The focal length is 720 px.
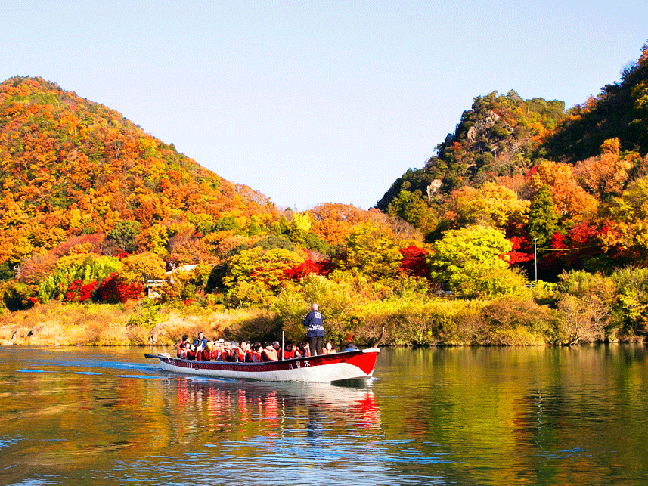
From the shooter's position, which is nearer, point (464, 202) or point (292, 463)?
point (292, 463)

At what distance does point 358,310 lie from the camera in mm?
47892

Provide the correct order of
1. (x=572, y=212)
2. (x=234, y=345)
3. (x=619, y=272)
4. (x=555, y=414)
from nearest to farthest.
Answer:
(x=555, y=414) → (x=234, y=345) → (x=619, y=272) → (x=572, y=212)

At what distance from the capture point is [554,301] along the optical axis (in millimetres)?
48682

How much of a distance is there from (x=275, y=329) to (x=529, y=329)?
17.2 m

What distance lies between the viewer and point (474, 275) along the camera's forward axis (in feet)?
179

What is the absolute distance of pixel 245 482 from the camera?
11.9 m

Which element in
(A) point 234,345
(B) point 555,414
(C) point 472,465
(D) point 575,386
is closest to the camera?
(C) point 472,465

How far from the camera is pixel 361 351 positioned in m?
26.5

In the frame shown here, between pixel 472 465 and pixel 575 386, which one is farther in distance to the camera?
pixel 575 386

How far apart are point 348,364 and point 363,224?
1747 inches

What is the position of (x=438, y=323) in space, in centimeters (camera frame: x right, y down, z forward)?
(785, 555, 4936)

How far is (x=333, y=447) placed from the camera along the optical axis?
49.1ft

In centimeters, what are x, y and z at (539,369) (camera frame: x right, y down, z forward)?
(924, 543, 3104)

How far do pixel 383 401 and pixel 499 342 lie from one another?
92.2 ft

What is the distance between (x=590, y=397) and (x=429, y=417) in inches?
237

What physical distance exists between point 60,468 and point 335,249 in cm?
6333

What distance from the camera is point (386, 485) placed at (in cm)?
1168

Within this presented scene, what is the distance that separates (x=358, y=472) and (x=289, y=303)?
3489 centimetres

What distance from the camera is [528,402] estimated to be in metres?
20.8

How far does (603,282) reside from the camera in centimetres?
4760

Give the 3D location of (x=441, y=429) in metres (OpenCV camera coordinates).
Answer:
(2.72, 4.31, 16.59)
